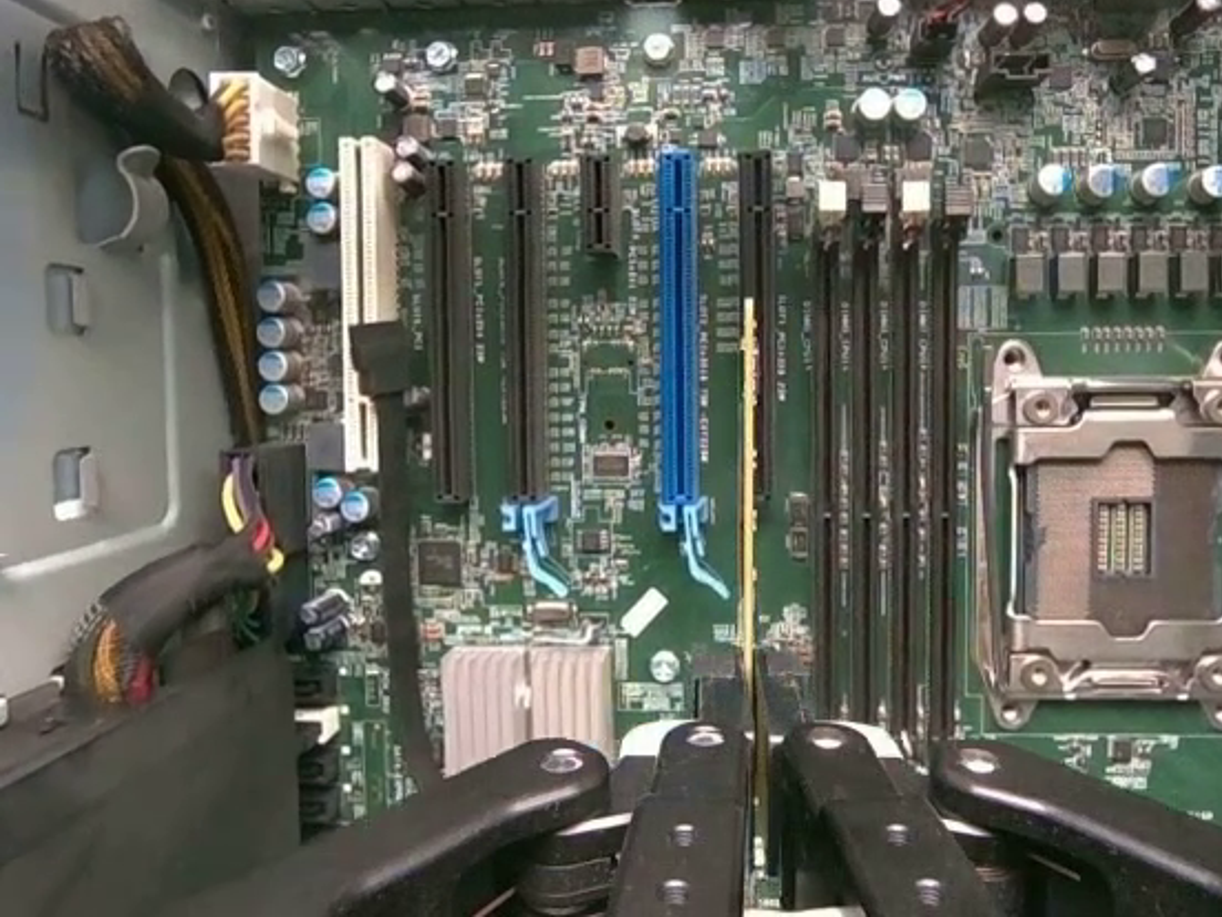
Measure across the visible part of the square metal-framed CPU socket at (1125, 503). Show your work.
Actual size: about 8.4 cm
Endpoints: (1125, 377), (1125, 698)
Size in pixels = 698 - 377 = 321 px
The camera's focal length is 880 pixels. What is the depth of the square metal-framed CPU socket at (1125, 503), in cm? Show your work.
Depth = focal length * actual size / size in pixels = 880 * 8.4 / 321 = 23.0 cm
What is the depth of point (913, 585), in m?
0.23
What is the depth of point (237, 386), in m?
0.23
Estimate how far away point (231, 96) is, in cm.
20.7
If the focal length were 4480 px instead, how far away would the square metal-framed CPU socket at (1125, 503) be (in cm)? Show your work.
Depth = focal length * actual size / size in pixels = 4480 * 8.4 / 321 = 117.2 cm
